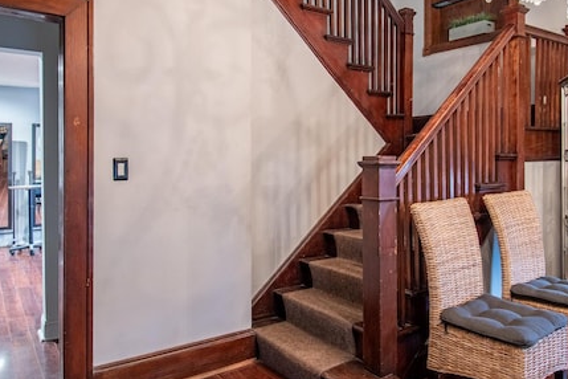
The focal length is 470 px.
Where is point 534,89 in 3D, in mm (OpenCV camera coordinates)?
(2000, -800, 3729)

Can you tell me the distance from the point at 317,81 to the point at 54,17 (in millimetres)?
1912

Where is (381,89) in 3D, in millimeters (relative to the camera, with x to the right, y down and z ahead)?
(866, -885, 4136)

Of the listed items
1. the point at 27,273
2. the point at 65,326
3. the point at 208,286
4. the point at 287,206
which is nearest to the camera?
the point at 65,326

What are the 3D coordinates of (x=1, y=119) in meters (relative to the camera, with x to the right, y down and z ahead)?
(-4.64, -1.15, 7.80)

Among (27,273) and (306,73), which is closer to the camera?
(306,73)

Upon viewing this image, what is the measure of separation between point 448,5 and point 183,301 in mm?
3963

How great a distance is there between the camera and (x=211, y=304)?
2978mm

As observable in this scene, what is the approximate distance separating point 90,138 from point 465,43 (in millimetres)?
3596

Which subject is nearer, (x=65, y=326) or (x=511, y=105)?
(x=65, y=326)

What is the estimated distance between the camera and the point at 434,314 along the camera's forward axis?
2.50m

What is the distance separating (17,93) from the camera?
7.88 metres

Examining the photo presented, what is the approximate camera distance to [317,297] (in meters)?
3.28

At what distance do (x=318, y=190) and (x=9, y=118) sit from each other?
6.43 meters

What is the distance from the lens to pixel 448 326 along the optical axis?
2.43m

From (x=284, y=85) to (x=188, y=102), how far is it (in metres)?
0.92

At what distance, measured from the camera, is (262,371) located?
2974mm

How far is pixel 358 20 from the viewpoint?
3.98 meters

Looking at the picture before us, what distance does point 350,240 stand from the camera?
3.47 m

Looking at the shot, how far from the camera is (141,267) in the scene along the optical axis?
270 centimetres

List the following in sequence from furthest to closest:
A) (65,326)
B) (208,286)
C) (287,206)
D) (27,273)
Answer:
(27,273) > (287,206) > (208,286) > (65,326)

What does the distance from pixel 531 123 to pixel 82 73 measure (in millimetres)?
3296

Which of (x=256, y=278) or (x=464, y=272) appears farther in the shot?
(x=256, y=278)
